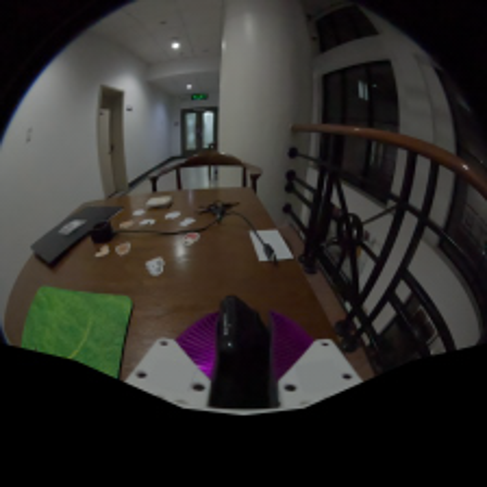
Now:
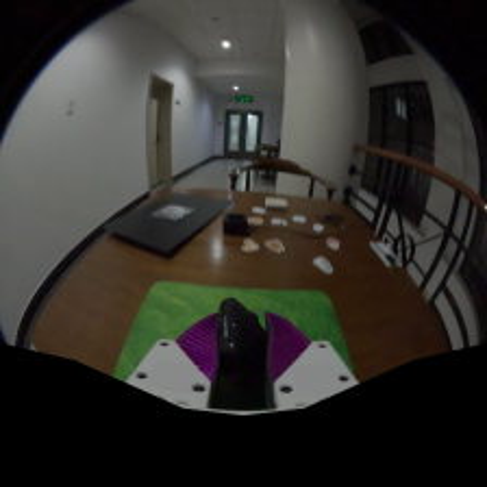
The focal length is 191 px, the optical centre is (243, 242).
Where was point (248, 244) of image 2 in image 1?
[103, 250]
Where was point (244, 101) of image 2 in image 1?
[199, 98]
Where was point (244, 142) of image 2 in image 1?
[201, 139]
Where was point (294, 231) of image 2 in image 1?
[153, 230]
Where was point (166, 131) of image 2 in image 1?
[118, 139]
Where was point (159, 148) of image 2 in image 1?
[114, 157]
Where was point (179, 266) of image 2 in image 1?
[54, 274]
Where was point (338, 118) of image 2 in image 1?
[271, 101]
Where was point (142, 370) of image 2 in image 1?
on the gripper
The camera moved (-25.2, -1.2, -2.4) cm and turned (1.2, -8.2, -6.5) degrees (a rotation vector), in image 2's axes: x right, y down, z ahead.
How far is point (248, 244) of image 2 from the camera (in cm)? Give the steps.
Same point in image 1: (103, 250)
Lens distortion: too large to triangulate
Depth by eye ≈ 37.1 cm
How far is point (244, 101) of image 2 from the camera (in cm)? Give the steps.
Same point in image 1: (199, 98)
Lens distortion: too large to triangulate
Depth by eye ≈ 526.2 cm
